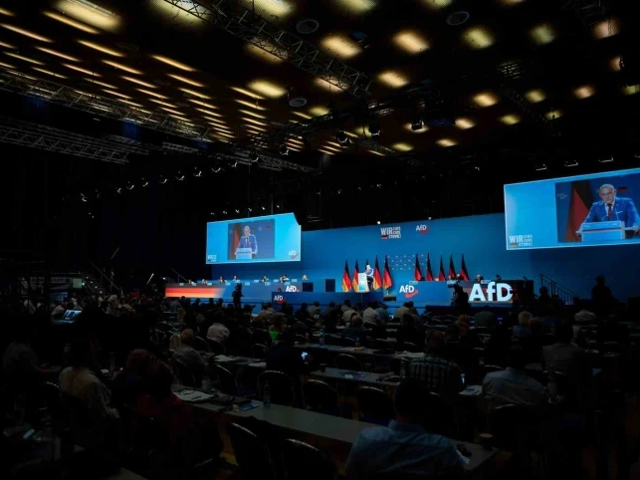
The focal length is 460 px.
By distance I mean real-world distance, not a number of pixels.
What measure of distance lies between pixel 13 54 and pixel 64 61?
1.05m

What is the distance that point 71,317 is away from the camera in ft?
35.9

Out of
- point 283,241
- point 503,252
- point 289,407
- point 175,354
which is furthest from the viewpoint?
point 283,241

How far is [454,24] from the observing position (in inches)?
324

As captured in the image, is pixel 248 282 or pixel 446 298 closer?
pixel 446 298

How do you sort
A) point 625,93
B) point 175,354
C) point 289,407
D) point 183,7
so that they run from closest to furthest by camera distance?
point 289,407 < point 175,354 < point 183,7 < point 625,93

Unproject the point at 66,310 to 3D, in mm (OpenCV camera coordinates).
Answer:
(-6923, 1913, 12376)

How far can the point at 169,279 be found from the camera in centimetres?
2379

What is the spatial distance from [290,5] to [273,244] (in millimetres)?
14320

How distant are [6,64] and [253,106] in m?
5.91

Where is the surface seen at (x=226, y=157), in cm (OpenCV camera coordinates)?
(-327, -286, 1596)

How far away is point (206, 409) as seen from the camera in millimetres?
3848

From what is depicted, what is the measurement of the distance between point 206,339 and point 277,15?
232 inches

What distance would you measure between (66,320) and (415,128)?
9.55 meters

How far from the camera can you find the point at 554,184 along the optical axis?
47.7 feet

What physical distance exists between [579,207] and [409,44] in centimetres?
850

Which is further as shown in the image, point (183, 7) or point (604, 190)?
point (604, 190)

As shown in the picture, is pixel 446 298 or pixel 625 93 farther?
pixel 446 298

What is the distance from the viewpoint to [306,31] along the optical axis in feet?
28.1

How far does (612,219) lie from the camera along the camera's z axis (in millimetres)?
13677

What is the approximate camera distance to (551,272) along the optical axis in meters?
16.2

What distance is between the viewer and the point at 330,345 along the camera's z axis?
327 inches

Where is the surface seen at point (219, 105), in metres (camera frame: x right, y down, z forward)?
(-2.73, -3.65, 12.41)
